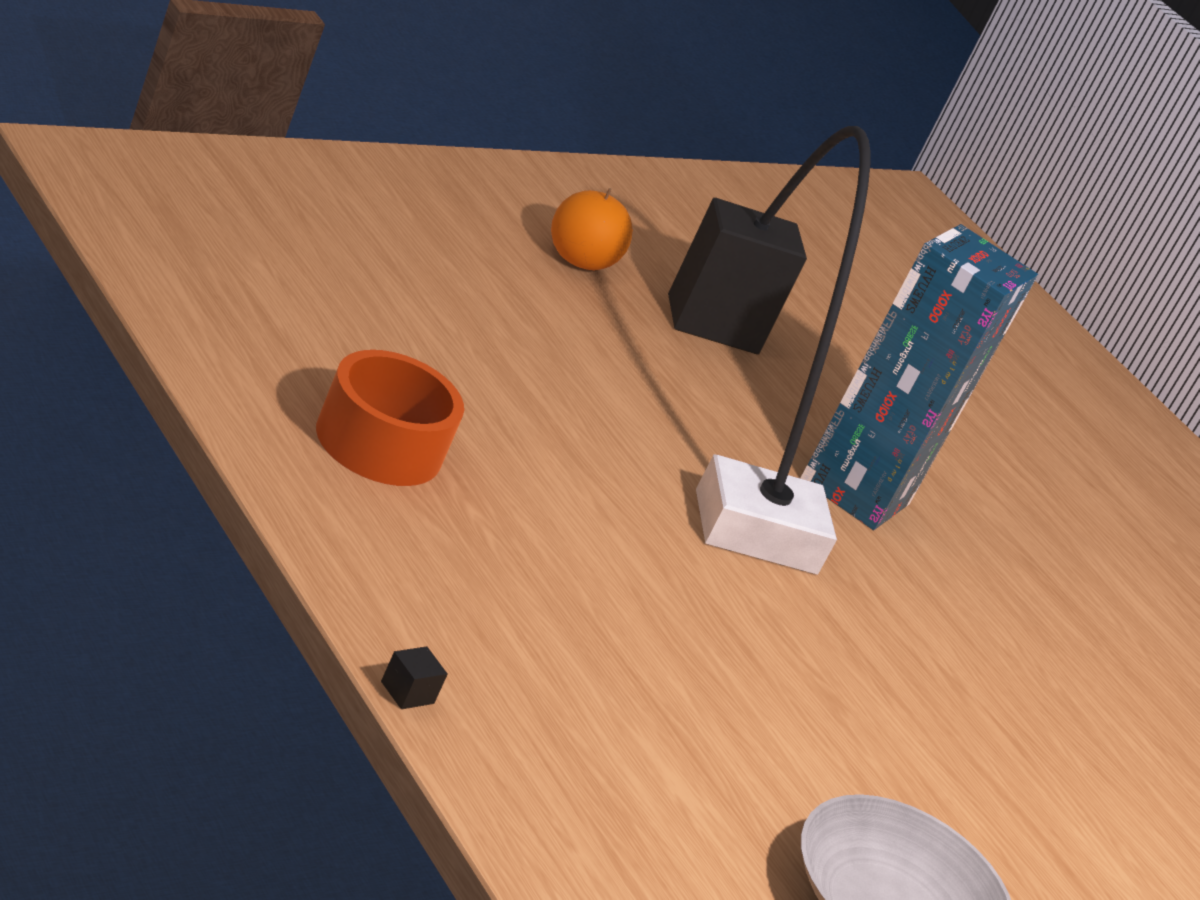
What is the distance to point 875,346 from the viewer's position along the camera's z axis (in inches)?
70.52

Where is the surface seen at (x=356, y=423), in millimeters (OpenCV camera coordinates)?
(-164, -18, 1623)

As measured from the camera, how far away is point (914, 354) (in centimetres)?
177.6

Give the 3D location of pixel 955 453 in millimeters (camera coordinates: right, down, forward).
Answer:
(294, 3, 1991)

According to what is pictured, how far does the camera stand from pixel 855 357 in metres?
2.063

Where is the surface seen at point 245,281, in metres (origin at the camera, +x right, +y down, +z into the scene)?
(-0.263, -0.125, 1.785)

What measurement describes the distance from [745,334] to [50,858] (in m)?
0.964

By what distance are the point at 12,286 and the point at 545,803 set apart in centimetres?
201.1

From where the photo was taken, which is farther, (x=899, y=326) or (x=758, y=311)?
(x=758, y=311)

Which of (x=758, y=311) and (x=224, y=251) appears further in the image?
(x=758, y=311)

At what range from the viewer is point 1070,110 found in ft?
7.541

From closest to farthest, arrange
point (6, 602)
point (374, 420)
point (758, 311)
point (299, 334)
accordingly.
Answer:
point (374, 420)
point (299, 334)
point (758, 311)
point (6, 602)

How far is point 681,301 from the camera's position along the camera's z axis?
1.978 metres

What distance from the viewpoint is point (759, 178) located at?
7.508 ft

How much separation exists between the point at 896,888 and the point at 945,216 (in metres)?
1.038

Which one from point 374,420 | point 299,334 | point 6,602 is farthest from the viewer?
point 6,602

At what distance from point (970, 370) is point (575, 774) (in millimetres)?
498

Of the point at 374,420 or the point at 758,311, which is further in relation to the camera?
the point at 758,311

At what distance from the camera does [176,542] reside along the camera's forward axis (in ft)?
9.628

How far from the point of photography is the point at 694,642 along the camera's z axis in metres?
1.629

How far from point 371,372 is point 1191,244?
87.5 cm

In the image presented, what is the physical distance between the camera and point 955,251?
5.753 feet

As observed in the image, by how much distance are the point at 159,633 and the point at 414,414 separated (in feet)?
3.845
